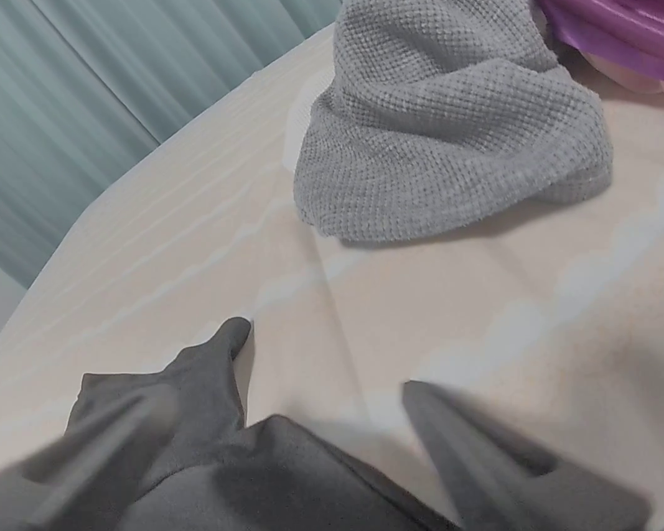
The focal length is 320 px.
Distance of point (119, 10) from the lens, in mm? 858 mm
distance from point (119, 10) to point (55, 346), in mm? 1352 mm
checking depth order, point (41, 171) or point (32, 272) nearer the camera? point (41, 171)
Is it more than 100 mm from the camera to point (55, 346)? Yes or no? yes
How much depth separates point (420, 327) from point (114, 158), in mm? 1168 mm
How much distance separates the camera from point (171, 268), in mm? 248 mm
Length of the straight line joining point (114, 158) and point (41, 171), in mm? 503 mm
